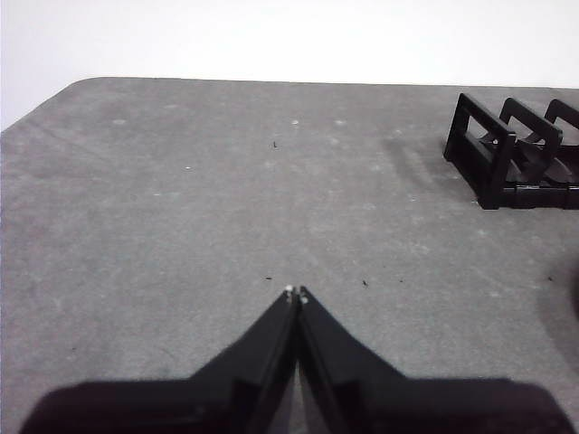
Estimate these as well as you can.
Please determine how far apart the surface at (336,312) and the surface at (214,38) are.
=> 58.0 cm
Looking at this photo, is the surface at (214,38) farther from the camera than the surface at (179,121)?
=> yes
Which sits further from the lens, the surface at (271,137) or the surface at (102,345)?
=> the surface at (271,137)
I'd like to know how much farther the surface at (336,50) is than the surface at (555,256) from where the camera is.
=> 37.2 cm
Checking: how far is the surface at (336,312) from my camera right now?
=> 28.8 cm
